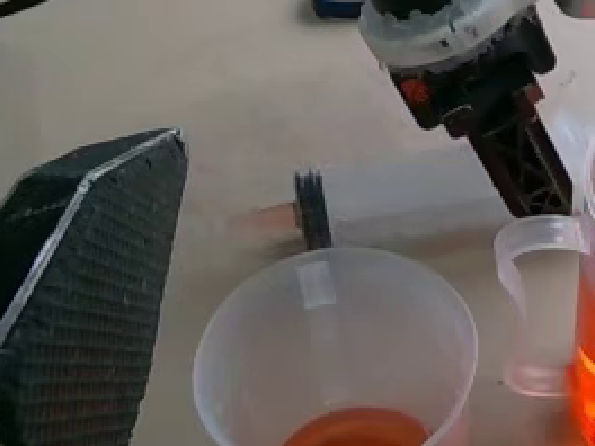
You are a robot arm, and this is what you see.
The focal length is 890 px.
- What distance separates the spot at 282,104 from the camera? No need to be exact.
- About 45 centimetres
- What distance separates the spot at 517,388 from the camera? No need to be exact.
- About 32 centimetres
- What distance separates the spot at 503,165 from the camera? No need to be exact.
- About 32 centimetres
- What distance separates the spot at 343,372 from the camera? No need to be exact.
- About 29 centimetres
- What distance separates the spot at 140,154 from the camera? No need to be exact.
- About 9 centimetres
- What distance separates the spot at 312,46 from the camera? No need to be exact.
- About 48 centimetres
